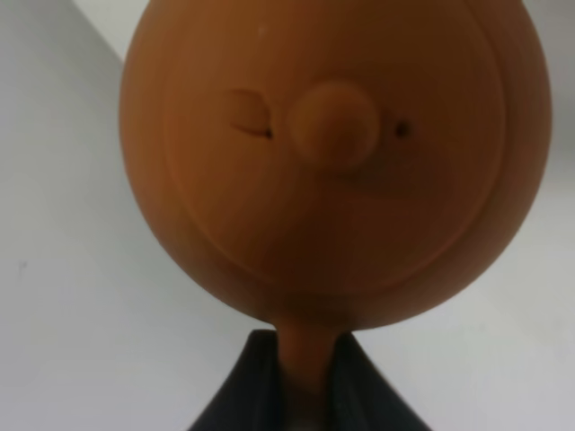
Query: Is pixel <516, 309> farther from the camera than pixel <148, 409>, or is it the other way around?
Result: pixel <148, 409>
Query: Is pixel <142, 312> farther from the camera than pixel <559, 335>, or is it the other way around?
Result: pixel <142, 312>
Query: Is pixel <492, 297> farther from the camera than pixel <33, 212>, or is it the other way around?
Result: pixel <33, 212>
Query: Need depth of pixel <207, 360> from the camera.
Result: roughly 0.416 m
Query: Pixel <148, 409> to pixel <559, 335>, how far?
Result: roughly 0.291 m
